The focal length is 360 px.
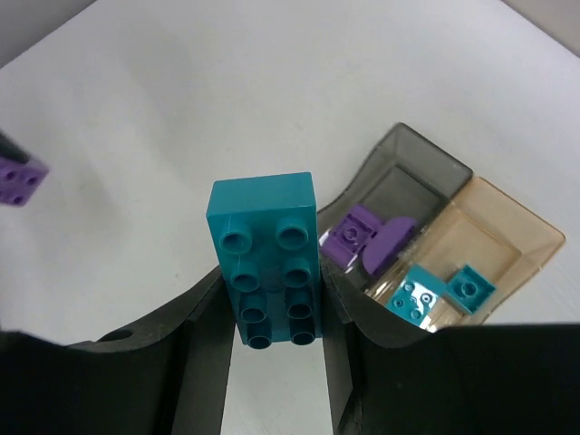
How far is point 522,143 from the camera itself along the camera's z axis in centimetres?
35.3

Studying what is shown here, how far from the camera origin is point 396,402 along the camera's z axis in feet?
0.164

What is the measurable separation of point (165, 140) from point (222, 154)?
0.083 m

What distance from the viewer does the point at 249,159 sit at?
1.352 ft

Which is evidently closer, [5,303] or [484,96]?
[484,96]

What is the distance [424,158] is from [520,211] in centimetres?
9.1

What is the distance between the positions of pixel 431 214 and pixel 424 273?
7.4 cm

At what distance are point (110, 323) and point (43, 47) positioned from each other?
1.458 ft

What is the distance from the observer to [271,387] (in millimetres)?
338

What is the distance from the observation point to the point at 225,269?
116 millimetres

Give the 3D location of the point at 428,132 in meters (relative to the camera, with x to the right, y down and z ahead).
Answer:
(0.144, -0.092, 0.377)

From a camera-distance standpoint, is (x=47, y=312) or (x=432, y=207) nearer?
(x=432, y=207)

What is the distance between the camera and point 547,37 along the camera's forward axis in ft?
1.243

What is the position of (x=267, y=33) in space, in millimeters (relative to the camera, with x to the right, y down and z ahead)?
(-31, -241, 459)

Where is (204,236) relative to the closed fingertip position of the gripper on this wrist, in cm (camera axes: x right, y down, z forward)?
(-9.2, -0.2, 24.8)

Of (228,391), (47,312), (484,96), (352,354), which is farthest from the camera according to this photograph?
(47,312)

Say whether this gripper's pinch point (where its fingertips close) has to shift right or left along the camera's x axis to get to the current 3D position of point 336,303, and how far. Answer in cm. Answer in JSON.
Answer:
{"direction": "right", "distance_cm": 1.7}

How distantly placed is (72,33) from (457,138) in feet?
1.858

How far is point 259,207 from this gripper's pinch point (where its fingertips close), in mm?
49

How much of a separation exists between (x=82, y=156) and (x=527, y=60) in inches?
21.31

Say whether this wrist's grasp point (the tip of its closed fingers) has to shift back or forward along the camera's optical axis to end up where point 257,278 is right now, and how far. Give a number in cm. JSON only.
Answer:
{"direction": "back", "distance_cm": 3.5}

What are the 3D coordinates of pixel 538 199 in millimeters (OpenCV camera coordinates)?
(234, -19, 335)

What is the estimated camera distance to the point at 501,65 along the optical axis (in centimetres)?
38.1

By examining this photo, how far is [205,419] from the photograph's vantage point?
0.088 metres

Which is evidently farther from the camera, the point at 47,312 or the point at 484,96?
the point at 47,312

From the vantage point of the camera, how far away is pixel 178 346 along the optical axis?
0.234ft

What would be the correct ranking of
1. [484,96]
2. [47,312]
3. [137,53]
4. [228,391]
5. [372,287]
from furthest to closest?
[137,53], [47,312], [484,96], [228,391], [372,287]
